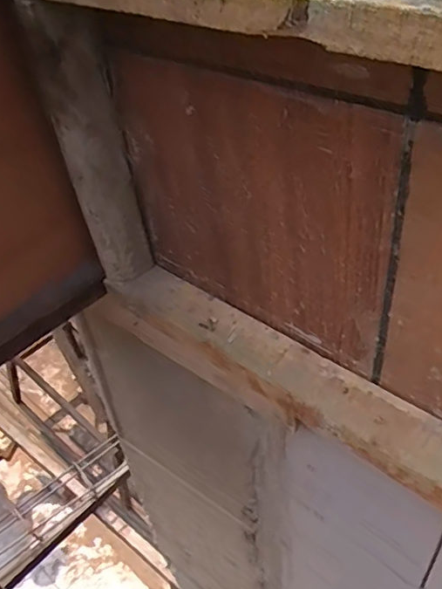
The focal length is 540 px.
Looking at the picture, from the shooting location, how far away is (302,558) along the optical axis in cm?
114.4

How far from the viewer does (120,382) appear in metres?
1.014

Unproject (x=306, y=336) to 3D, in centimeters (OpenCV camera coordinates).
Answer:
(9.0, 4.4, 57.5)

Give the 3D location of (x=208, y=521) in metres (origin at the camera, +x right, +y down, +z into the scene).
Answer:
(-0.029, 0.531, 1.290)

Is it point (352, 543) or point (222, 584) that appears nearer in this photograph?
point (352, 543)

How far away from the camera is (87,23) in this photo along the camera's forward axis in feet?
1.631

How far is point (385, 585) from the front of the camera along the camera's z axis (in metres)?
1.103

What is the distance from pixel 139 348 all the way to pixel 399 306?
520 millimetres

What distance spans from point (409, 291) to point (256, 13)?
25.0cm

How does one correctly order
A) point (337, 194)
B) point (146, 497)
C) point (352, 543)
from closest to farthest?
point (337, 194) < point (352, 543) < point (146, 497)

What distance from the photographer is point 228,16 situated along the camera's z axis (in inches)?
13.13

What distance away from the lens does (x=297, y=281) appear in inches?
21.12

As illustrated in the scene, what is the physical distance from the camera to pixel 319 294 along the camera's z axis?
0.528 metres

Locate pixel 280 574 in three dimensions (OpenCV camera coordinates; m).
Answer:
(0.126, 0.592, 1.169)

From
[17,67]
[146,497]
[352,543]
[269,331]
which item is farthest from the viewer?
[146,497]

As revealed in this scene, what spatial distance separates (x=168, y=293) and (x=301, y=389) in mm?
212

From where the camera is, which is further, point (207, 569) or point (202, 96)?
point (207, 569)

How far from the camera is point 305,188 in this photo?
456 millimetres

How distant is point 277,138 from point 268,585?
3.514ft

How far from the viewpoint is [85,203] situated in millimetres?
606

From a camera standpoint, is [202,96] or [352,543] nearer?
[202,96]

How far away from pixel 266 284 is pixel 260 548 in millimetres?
777

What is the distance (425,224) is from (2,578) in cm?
160.6
